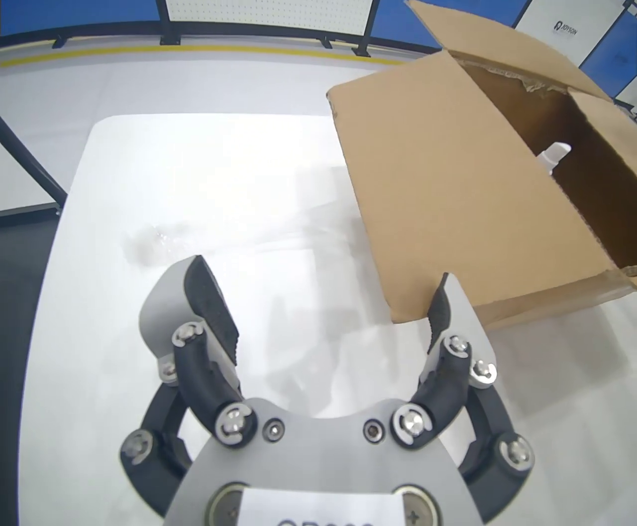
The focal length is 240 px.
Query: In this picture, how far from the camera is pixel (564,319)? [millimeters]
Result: 288 mm
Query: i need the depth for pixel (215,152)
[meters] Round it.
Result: 0.31 m
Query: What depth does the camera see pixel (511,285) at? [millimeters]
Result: 120 mm
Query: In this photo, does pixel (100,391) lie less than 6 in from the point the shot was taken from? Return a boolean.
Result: False
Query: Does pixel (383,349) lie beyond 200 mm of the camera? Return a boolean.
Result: True
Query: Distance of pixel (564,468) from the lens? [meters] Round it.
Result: 0.20 m
